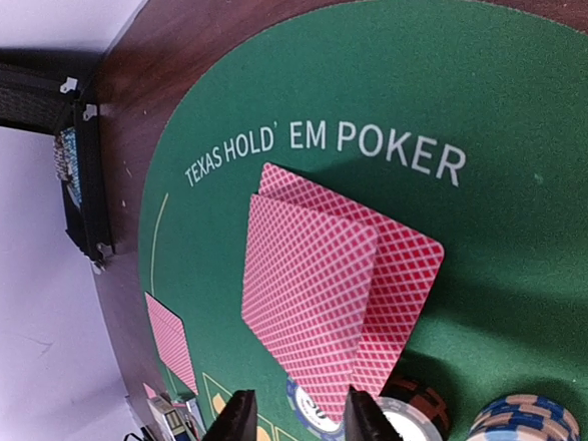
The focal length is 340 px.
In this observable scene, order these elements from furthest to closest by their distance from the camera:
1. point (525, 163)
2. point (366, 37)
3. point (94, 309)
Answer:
point (94, 309) > point (366, 37) > point (525, 163)

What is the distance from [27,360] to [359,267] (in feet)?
2.72

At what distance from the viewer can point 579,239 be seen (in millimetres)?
65

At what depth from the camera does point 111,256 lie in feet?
1.41

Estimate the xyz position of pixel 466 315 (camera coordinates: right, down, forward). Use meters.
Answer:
(0.053, 0.029, 0.092)

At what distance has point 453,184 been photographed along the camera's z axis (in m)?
0.09

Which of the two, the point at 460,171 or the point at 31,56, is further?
the point at 31,56

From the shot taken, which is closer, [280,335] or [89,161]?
[280,335]

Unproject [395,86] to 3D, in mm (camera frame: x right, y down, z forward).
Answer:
(31, -41, 97)

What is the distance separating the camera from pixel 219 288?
19.8 cm

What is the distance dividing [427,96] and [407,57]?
0.01 meters

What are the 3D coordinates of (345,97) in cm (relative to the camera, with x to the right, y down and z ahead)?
(1.8, -4.2, 11.1)

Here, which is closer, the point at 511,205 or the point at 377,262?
the point at 511,205

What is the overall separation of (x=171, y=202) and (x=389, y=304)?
0.17m

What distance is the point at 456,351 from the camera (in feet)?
0.31

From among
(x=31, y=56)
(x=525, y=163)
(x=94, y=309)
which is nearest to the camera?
(x=525, y=163)

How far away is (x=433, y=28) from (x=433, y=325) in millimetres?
92

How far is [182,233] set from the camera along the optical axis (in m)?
0.22

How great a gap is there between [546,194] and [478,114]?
2.8 cm

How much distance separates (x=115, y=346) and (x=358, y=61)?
27.48 inches

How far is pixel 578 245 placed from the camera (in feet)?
0.21

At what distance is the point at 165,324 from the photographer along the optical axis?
0.953 ft

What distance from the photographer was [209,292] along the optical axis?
210 mm
